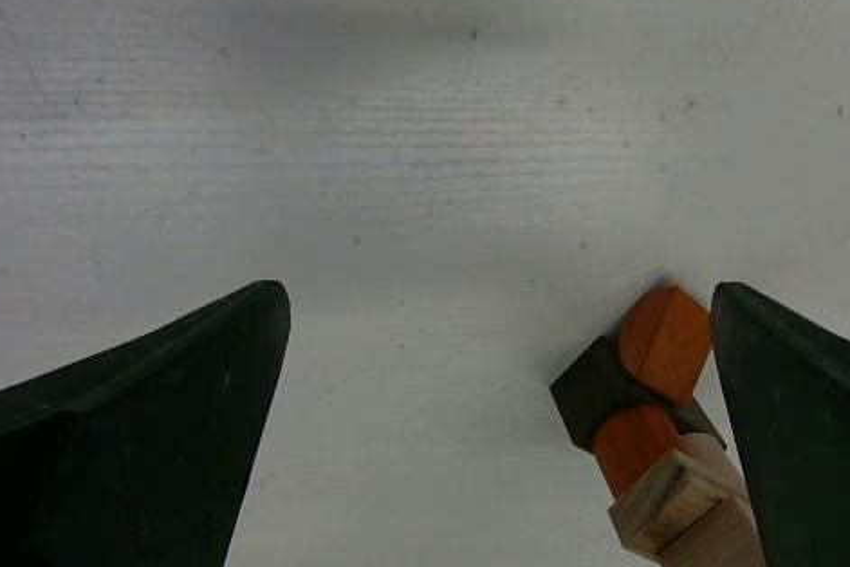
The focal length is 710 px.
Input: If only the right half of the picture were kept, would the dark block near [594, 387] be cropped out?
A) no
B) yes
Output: A
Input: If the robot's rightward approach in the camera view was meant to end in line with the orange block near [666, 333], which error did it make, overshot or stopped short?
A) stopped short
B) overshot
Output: A
